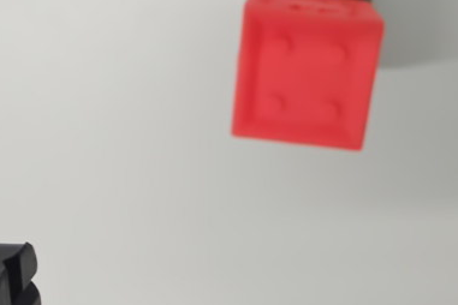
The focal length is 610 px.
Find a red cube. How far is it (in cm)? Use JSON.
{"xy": [311, 35], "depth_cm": 23.5}
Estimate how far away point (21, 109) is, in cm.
35.0
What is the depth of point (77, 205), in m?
0.367
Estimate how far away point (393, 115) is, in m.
0.353
